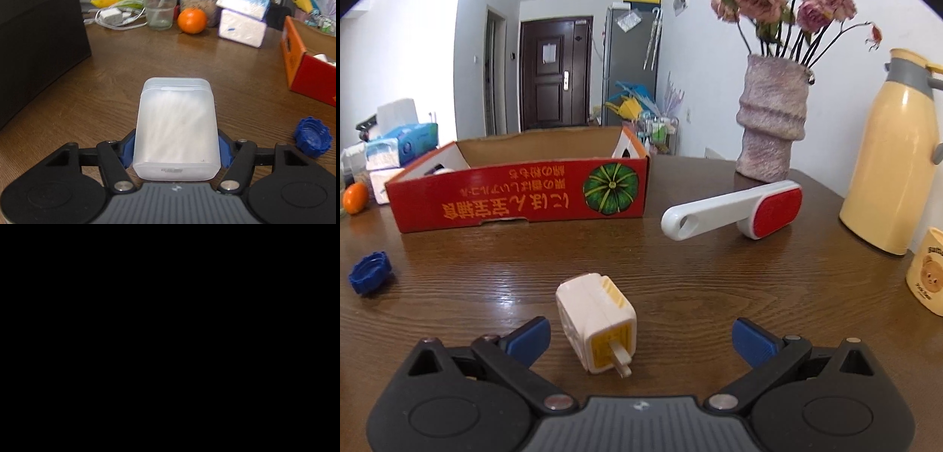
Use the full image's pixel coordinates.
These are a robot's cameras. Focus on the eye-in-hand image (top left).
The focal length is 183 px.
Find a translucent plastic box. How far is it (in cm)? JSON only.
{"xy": [177, 130], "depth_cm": 12.0}
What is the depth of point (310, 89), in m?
0.240
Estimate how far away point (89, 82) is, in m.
0.259
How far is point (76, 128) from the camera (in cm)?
19.2
